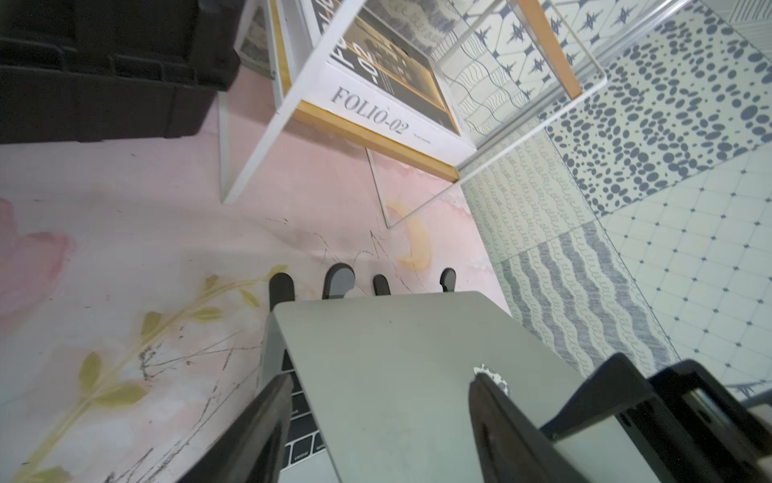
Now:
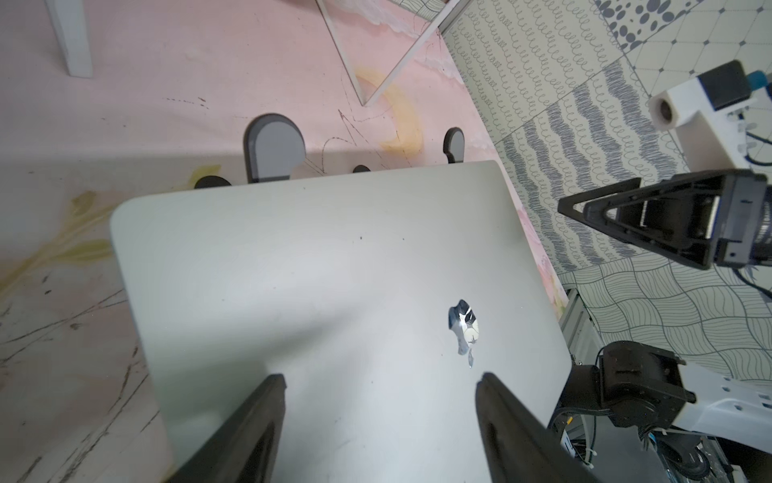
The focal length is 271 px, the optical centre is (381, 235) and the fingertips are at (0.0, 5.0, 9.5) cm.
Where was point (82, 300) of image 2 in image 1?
[196, 346]
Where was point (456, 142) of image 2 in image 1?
[449, 278]
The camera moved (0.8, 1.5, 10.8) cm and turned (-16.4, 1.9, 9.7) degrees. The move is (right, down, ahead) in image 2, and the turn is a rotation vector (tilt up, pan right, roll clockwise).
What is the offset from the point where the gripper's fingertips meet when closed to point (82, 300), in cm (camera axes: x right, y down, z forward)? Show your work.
Same point in image 1: (196, 346)
Lens distortion: small
Corrected for the turn = (196, 346) rotated by (16.4, -1.9, -9.7) degrees = (213, 292)
Parallax in x = 213 - 82 = 131 px
Pixels from centre = 213 - 381 = -168 px
Depth = (focal length × move right - pixels from centre × move ahead) / parallax = (271 × 0.8 - (-168) × 10.8) / 131 = (216.8 - (-1814.4)) / 131 = 2031.2 / 131 = 15.5 cm
Right of the camera ≈ -17.2 cm
Down from the camera ≈ 3.5 cm
Offset = (right, down, depth) - fingertips = (-17.2, 3.5, 15.5) - (0.0, 5.0, 9.5) = (-17.2, -1.5, 6.0) cm
If I closed now, would that point be between the fingertips? no
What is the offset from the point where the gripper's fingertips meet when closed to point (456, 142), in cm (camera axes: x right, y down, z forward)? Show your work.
Same point in image 1: (449, 278)
Lens distortion: small, but non-square pixels can throw off triangulation
Depth by eye ≈ 24.5 cm
Right of the camera ≈ 6.8 cm
Down from the camera ≈ -7.9 cm
Offset = (right, down, depth) - fingertips = (6.8, -7.9, 24.5) - (0.0, 5.0, 9.5) = (6.8, -12.9, 15.0) cm
If I closed now, would that point be between the fingertips? no
